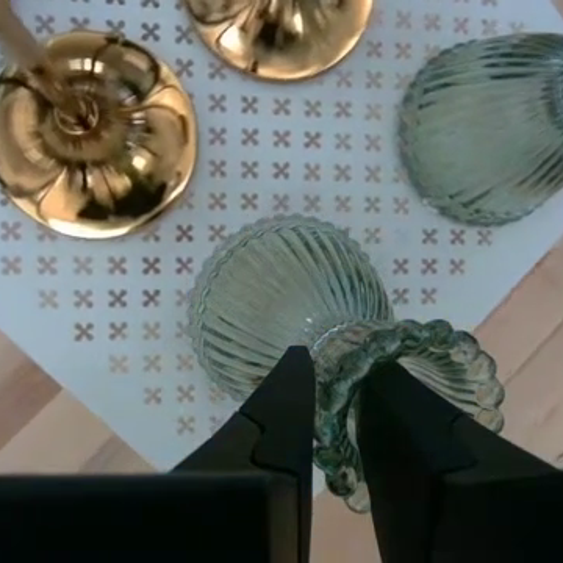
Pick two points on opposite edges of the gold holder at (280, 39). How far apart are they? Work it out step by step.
Actual size: about 5.5 cm
Opposite edges: (204, 40), (357, 40)
Apparent size = 357 - 204 = 153 px
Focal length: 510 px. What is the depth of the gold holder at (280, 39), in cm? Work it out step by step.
Depth = focal length * actual size / apparent size = 510 * 5.5 / 153 = 18.3 cm
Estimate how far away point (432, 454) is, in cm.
6.3
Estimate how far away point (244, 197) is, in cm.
19.0
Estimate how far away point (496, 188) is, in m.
0.177
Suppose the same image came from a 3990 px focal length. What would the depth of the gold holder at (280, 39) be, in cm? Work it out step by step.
Depth = focal length * actual size / apparent size = 3990 * 5.5 / 153 = 143.4 cm
